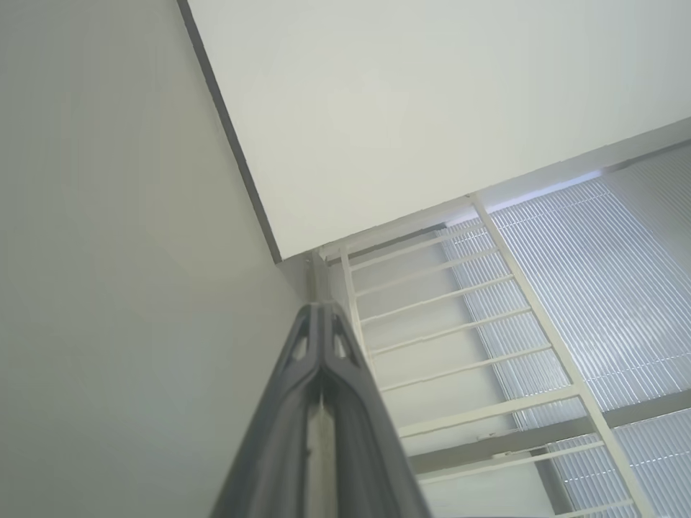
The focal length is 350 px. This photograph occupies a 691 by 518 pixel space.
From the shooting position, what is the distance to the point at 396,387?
134.6 cm

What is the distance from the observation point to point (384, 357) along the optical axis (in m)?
1.432

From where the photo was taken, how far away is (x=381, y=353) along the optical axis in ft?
4.706

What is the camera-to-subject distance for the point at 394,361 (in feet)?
4.633

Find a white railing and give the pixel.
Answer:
(540, 326)
